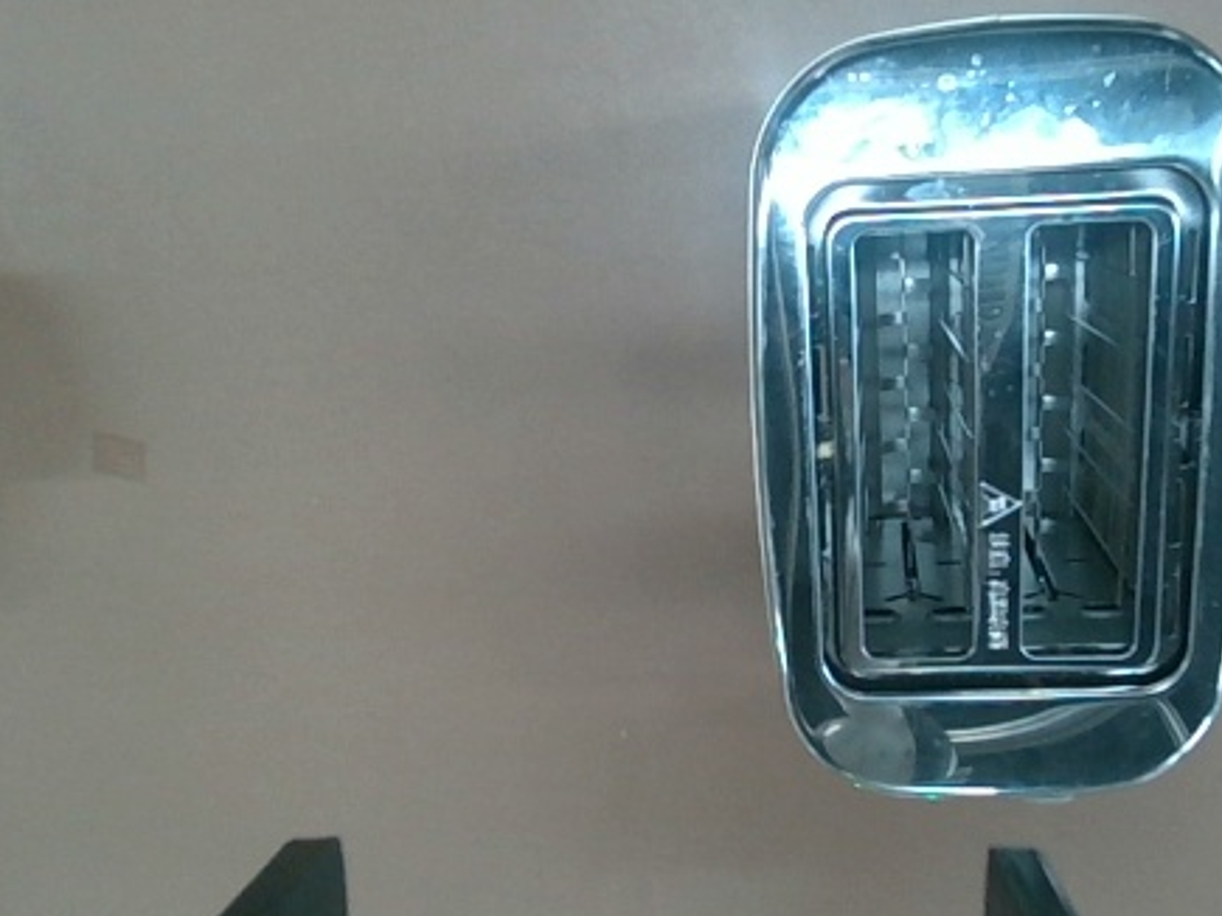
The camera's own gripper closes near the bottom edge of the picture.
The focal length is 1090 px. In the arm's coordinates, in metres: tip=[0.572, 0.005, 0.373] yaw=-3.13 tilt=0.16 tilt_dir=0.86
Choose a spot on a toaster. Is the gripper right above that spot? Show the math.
Toaster: at (1007, 400)
Going straight down, the gripper lands at: (773, 516)
Offset right in the picture ≈ 0.072 m
Offset up in the picture ≈ 0.039 m
Picture right, in the arm's axes = (cos(yaw), sin(yaw)) = (cos(-3.13), sin(-3.13)) = (-1.000, -0.012)
Picture up, in the arm's axes = (-sin(yaw), cos(yaw)) = (0.012, -1.000)
Move = offset right · picture right + offset up · picture up = 0.072 · (-1.000, -0.012) + 0.039 · (0.012, -1.000) = (-0.072, -0.040) m
Target = tip + move = (0.572, 0.005) + (-0.072, -0.040) = (0.500, -0.035) m
Distance to move = √((-0.072)² + (-0.040)²) = 0.082 m
Lined up (within 0.02 m)? 0.082 ≥ 0.02, so no
